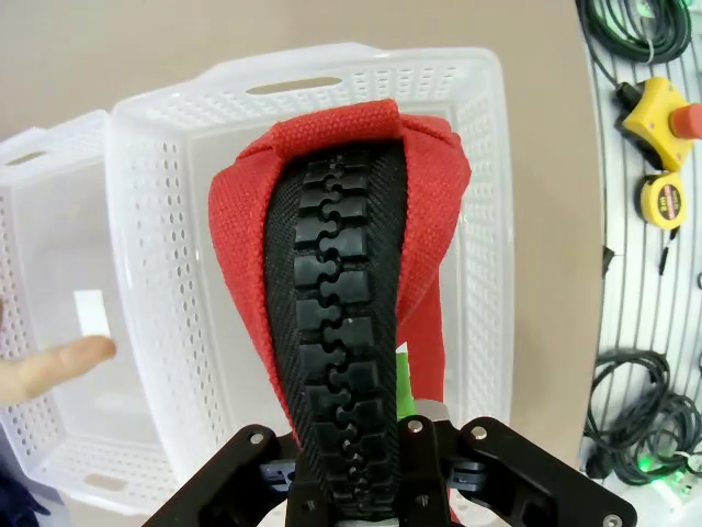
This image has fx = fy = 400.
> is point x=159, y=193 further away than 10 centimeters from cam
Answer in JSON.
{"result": true}
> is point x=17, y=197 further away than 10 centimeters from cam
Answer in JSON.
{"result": true}
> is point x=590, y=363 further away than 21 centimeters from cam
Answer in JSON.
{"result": true}
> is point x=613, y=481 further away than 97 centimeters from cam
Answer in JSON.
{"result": false}
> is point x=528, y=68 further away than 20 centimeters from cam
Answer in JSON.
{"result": true}
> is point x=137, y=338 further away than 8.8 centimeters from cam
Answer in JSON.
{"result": true}
